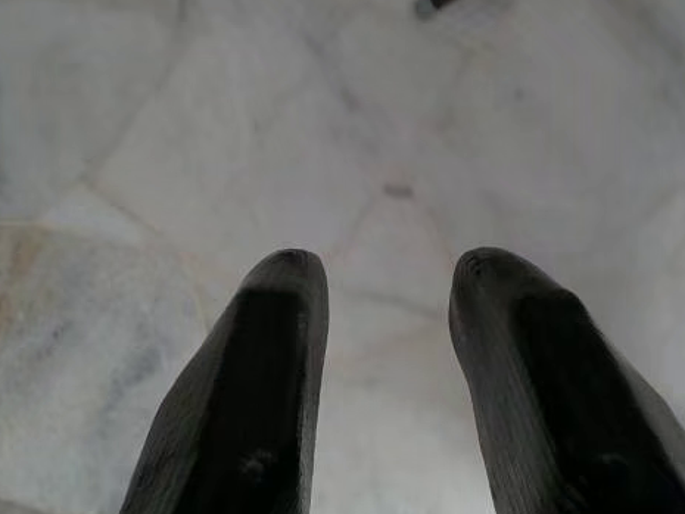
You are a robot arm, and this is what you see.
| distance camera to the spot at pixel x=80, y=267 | 77 centimetres. |
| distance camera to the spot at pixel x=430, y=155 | 71 centimetres. |
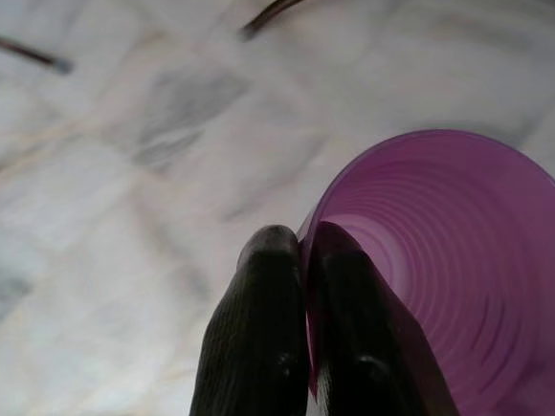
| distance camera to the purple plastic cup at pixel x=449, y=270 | 14 centimetres. |
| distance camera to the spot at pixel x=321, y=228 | 9 centimetres. |
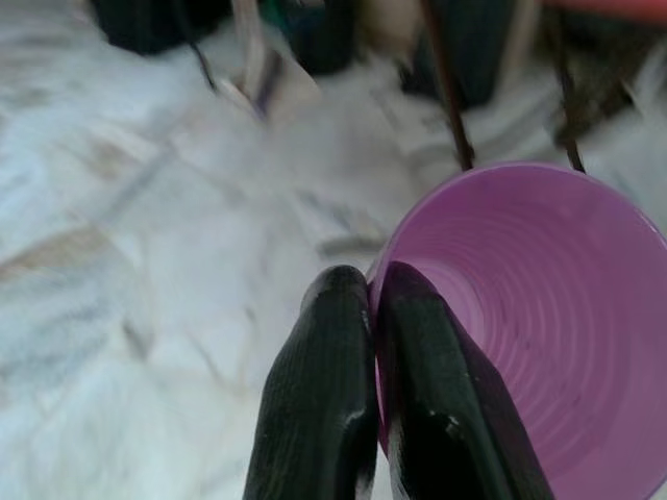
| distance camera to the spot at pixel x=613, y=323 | 11 centimetres. |
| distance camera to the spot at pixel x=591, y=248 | 11 centimetres. |
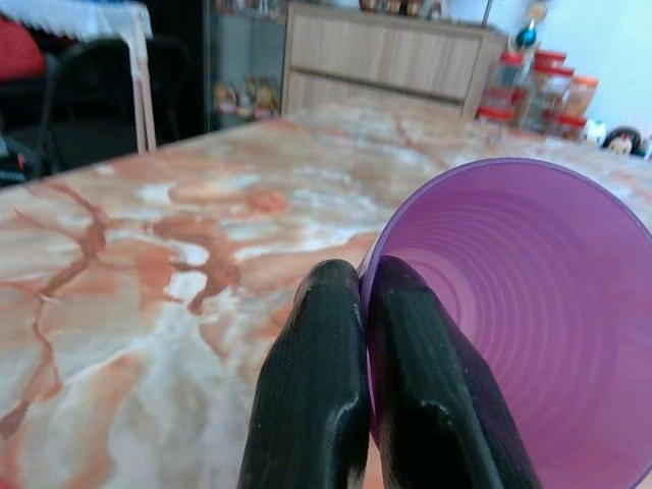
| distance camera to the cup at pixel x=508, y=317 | 14 centimetres. |
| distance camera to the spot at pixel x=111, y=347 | 21 centimetres. |
